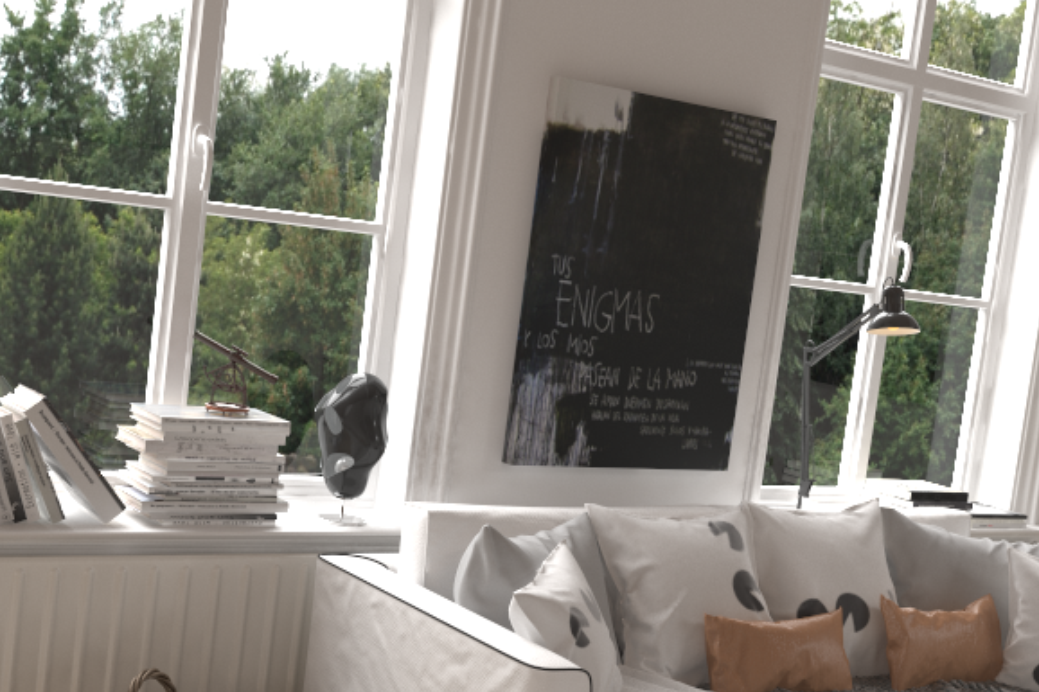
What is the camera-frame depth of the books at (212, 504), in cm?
342.2
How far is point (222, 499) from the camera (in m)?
3.421
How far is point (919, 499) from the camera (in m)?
4.700
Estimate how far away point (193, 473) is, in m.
3.408
